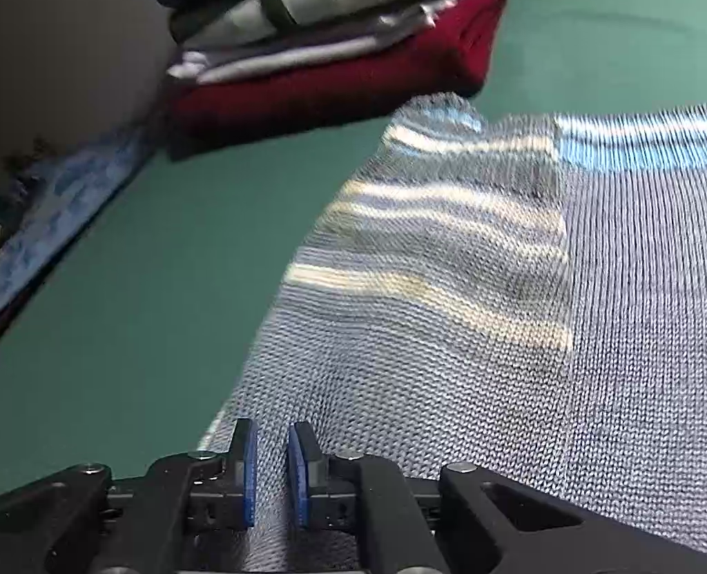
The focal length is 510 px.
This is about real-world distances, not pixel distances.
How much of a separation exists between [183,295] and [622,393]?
23.8 centimetres

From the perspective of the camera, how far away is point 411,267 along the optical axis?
185 mm

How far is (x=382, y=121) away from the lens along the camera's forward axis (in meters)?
0.340

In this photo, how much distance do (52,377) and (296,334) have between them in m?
0.208

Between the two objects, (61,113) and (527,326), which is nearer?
(527,326)

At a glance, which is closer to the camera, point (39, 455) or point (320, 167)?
point (39, 455)

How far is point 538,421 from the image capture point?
145 millimetres

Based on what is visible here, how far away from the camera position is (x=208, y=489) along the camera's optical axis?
8.6cm

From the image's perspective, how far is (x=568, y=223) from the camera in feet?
0.630

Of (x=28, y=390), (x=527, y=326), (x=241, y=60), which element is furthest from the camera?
(x=241, y=60)

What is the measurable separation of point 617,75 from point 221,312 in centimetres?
27.8

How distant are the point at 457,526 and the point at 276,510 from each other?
0.069 metres

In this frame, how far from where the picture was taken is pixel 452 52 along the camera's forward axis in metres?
0.297

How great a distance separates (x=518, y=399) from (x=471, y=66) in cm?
23.5

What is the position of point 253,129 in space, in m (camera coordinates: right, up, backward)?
(-0.077, 0.127, -0.392)

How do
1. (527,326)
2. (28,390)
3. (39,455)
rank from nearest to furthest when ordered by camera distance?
(527,326)
(39,455)
(28,390)

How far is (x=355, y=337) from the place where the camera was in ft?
0.577

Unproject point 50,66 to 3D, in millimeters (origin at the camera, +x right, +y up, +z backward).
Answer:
(-504, 390, -713)

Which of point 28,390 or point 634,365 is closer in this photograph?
point 634,365

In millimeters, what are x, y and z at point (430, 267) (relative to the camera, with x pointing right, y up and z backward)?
(28, 7, -184)

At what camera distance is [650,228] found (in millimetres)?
179

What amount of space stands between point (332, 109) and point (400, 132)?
0.128m

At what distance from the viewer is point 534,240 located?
7.40 inches
